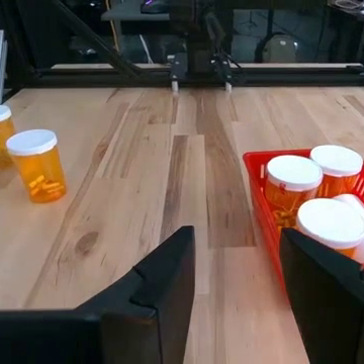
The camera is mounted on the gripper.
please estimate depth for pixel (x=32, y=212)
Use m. ~0.346 m
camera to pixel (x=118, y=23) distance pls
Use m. ~1.150 m
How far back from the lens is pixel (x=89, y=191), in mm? ~374 mm
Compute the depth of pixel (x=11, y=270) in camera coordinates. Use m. ~0.282 m
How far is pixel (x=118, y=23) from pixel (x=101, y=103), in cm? ~68.4 cm
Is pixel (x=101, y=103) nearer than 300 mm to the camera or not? no
